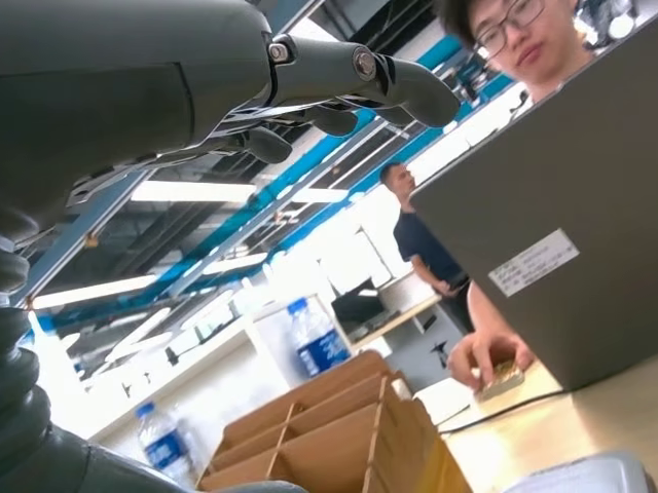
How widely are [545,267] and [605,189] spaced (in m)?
0.070

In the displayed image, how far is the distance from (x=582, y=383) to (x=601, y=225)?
5.94 inches

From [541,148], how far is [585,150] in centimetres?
2.9

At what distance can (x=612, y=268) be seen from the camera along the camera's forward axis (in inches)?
13.00

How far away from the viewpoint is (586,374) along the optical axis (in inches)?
14.72

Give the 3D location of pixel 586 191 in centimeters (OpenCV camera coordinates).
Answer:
(18.2, -3.9, 30.8)

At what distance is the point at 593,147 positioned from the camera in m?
0.295

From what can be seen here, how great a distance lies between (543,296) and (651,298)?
0.081 m

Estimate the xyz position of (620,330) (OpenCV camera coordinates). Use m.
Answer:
(0.237, 0.068, 0.351)

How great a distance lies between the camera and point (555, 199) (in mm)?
314

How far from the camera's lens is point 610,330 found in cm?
35.3

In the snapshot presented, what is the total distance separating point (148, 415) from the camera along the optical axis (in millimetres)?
766

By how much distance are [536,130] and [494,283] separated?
12.2 centimetres

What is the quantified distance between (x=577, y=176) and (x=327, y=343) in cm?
39.0

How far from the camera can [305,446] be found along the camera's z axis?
322 mm

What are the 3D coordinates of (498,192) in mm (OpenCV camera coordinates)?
(122, -39, 318)

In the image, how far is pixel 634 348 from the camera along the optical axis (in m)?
0.357

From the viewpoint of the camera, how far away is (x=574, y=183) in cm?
30.7
